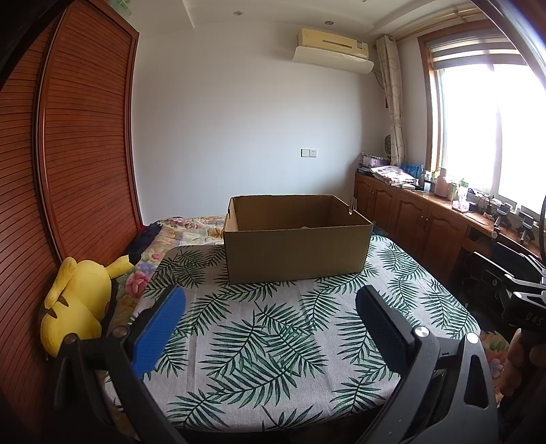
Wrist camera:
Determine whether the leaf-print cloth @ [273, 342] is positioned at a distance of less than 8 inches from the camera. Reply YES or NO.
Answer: NO
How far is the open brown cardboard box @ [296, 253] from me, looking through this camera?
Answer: Approx. 15.7 inches
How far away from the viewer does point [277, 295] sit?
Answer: Approx. 15.3 inches
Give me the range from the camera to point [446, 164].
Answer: Approx. 54.6 inches
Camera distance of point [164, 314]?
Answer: Approx. 3.2 inches
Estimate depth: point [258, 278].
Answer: Approx. 16.4 inches
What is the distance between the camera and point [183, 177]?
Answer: Approx. 79.1 inches
